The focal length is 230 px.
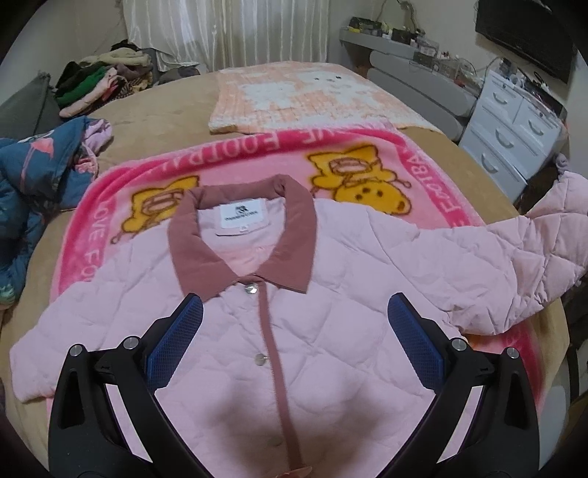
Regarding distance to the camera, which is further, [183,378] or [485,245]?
[485,245]

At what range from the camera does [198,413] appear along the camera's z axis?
175mm

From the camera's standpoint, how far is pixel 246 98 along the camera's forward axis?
714 millimetres

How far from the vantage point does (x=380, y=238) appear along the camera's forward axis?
30.8 centimetres

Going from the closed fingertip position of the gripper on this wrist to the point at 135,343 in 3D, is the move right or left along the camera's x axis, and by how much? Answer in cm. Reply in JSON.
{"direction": "left", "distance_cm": 5.8}

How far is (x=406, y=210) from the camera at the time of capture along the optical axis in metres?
0.383

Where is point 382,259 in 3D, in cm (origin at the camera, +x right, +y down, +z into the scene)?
(12.0, 3.4, 28.9)

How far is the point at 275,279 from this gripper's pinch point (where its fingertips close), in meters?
0.148

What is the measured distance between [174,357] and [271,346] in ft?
0.572

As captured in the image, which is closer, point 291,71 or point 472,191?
point 472,191

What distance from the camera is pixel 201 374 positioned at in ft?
0.667

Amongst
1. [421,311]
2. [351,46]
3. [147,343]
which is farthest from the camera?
[351,46]

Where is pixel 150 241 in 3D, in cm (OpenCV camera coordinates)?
(-22.4, 1.1, 30.5)

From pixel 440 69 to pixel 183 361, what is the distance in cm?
211.5

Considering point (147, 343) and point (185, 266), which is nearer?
point (147, 343)

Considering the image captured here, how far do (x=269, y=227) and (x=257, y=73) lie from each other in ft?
3.505

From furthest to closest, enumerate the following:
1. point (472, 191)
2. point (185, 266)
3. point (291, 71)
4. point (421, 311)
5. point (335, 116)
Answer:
point (291, 71) > point (335, 116) > point (472, 191) > point (185, 266) > point (421, 311)

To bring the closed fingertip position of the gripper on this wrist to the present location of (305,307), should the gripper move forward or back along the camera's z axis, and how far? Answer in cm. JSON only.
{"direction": "forward", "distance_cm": 12.6}

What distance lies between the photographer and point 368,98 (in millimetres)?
742

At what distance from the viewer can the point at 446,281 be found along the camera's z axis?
0.837 feet

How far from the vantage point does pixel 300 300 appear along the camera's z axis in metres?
0.262

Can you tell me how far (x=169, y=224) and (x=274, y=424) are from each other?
0.997 feet

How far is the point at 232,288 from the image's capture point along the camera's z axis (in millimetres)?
269

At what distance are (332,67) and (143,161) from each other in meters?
1.196

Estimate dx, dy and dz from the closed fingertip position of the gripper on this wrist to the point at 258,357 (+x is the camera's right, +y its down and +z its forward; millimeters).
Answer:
(-39, 101, 91)

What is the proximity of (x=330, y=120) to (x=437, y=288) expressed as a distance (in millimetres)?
532

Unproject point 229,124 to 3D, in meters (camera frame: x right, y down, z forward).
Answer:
(-0.179, -0.304, 0.558)
